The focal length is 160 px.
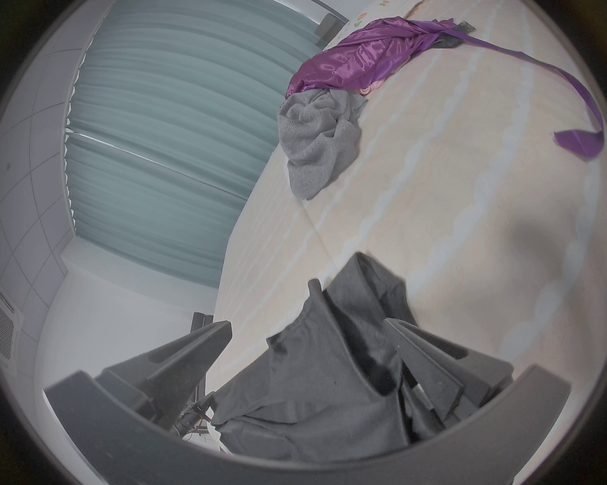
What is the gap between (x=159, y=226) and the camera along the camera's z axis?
1.569 metres

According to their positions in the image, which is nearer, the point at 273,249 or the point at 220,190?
the point at 273,249

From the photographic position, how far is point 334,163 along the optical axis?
0.216 m

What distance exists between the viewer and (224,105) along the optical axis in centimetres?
99.5

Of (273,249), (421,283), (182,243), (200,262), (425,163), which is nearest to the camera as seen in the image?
(421,283)

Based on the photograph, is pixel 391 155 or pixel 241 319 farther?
pixel 241 319

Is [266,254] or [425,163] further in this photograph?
[266,254]

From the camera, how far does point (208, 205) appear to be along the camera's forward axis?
60.81 inches

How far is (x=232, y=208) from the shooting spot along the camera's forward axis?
1621mm

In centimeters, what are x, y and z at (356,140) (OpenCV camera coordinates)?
(8.0, -15.6, 21.8)

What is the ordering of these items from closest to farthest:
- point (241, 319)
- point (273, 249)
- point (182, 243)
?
point (273, 249) < point (241, 319) < point (182, 243)

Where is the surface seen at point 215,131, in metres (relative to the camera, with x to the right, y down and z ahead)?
(-0.744, -0.933, 1.115)

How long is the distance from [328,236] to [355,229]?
0.142 ft

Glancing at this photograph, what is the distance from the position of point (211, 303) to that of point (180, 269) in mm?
710

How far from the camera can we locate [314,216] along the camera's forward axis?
0.259 meters

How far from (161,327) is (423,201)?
2727mm

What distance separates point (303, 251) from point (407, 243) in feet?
0.516

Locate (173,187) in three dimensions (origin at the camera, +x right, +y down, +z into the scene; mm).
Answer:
(-1304, -551, 1333)

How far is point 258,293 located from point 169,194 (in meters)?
1.744

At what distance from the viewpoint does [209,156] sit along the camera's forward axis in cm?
123.7

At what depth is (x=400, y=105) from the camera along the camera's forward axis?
164 mm

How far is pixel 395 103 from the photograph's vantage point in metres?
0.173

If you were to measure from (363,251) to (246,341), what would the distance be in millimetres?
334
